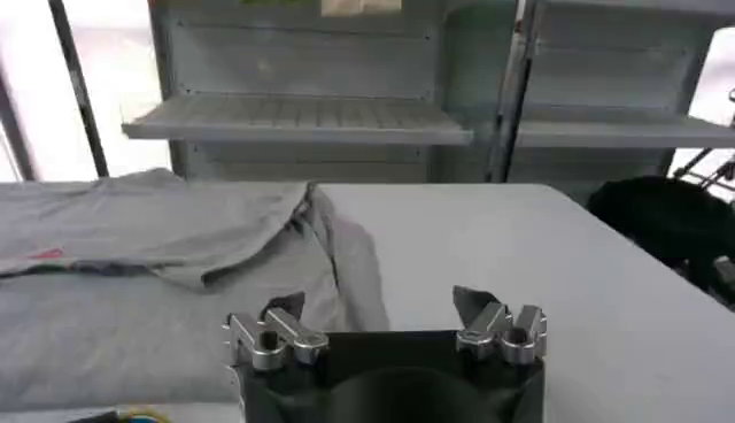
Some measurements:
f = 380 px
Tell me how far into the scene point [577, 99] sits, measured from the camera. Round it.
1.4 m.

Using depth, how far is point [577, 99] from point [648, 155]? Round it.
0.4 m.

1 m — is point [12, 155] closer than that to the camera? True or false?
False.

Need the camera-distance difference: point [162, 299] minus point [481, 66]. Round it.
-0.7 m.

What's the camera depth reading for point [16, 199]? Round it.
0.4 m.

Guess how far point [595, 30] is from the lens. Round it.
1.3 m.

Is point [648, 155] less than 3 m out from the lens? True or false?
True.

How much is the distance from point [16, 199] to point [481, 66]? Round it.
1.0 m.

